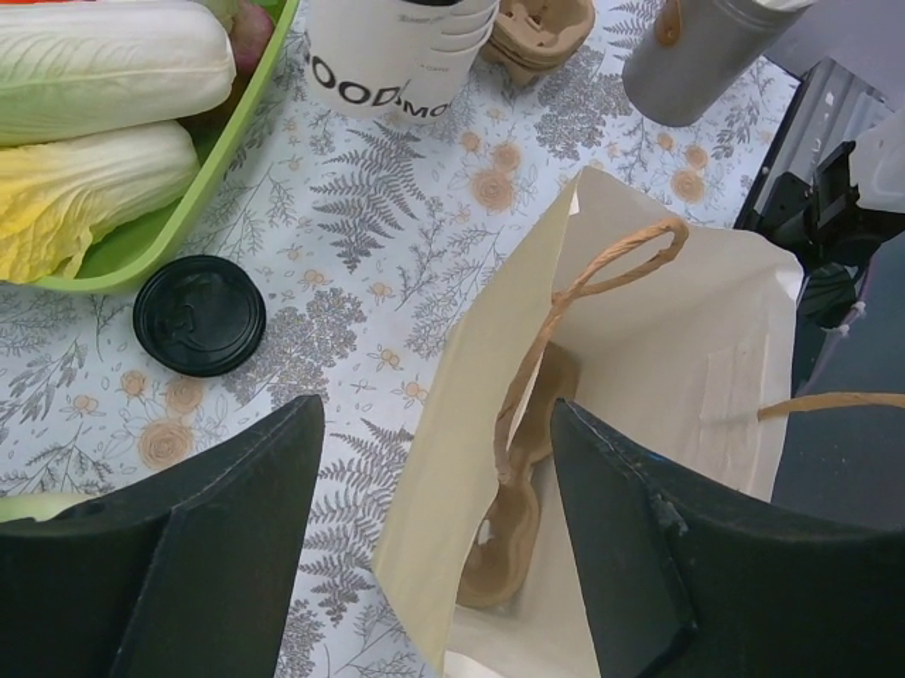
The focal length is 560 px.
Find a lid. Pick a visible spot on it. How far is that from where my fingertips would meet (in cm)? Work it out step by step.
Where the fingertips would meet: pixel (436, 411), depth ≈ 14.9 cm
Lid: pixel (200, 314), depth ≈ 42.8 cm
Ahead = object depth - fingertip depth = 42.8 - 14.9 = 27.9 cm
Right of the fingertips ≈ -18.6 cm
Down from the fingertips ≈ -4.1 cm
Distance = √(ahead² + right² + down²) = √(27.9² + (-18.6)² + (-4.1)²) = 33.8 cm
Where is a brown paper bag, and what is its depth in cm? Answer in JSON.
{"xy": [680, 352], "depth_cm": 31.0}
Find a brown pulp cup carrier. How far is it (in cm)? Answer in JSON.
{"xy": [498, 564], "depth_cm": 40.7}
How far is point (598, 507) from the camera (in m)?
0.106
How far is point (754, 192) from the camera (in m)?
0.609
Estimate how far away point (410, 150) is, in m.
0.535
